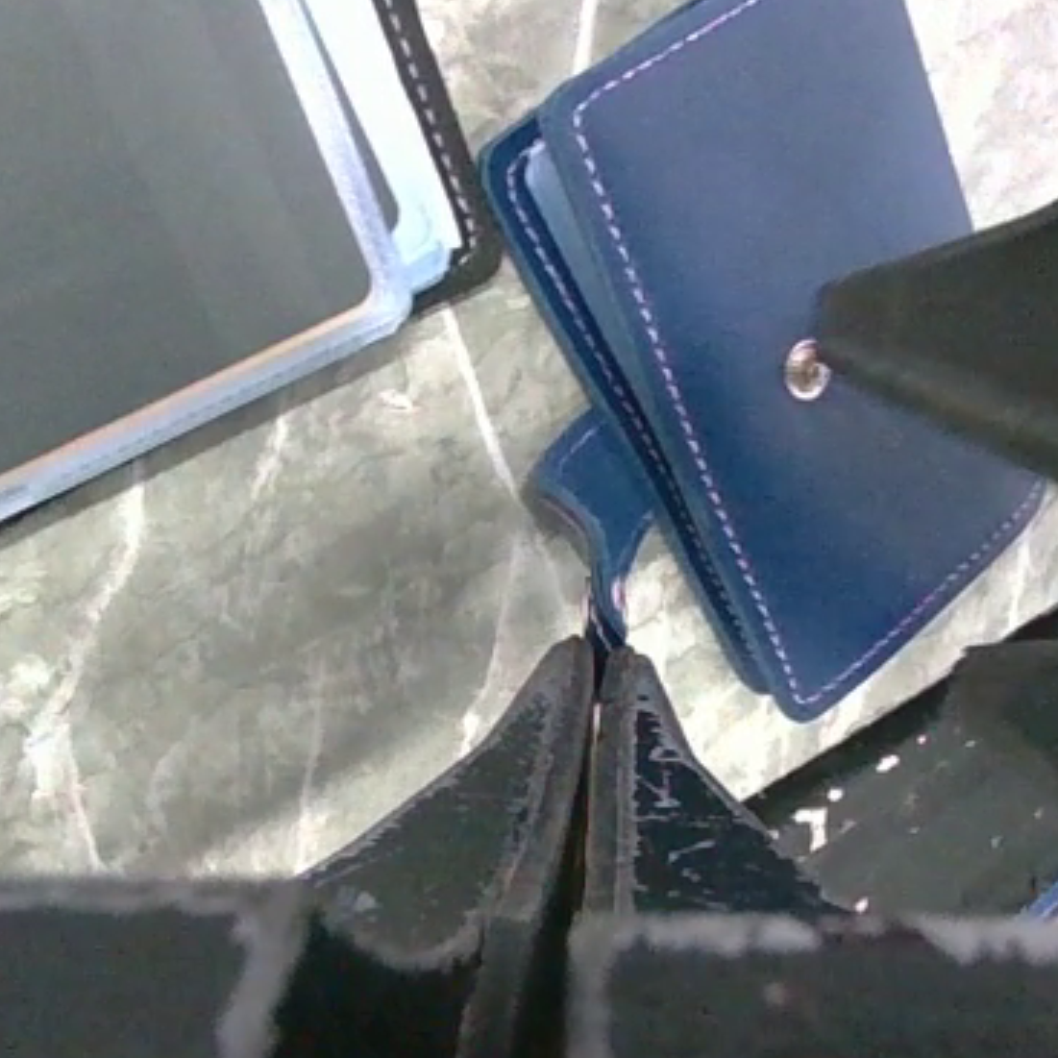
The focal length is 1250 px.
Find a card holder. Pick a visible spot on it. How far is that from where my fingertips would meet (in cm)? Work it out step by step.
Where the fingertips would meet: at (605, 673), depth ≈ 14.9 cm
Card holder: at (733, 171), depth ≈ 16.9 cm
Forward = object depth - fingertip depth = 16.9 - 14.9 = 2.0 cm
Right of the fingertips ≈ 1.6 cm
Down from the fingertips ≈ -6.6 cm
Total distance = √(forward² + right² + down²) = √(2.0² + 1.6² + (-6.6)²) = 7.1 cm
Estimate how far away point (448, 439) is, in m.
0.174
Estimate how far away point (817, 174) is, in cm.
17.9
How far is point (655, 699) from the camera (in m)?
0.124
